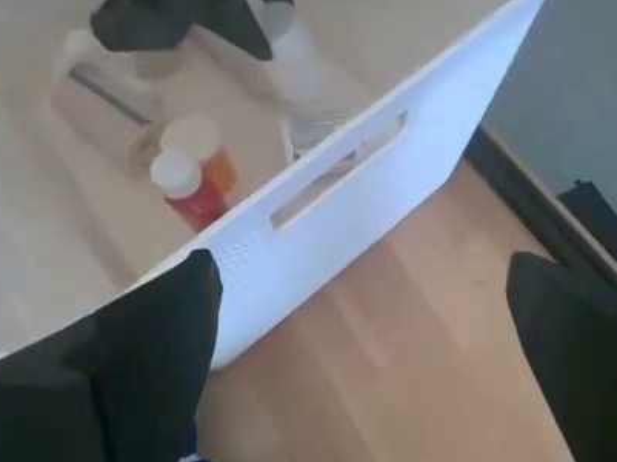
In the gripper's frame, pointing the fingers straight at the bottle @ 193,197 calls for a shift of 10 cm left and 6 cm down.
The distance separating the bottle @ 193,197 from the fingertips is 24 cm.
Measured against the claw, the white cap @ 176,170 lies left.
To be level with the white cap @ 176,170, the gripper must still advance 21 cm.
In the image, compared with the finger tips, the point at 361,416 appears lower.
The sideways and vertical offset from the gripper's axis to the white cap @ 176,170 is 10 cm left and 4 cm down.
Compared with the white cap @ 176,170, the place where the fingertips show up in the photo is lower.
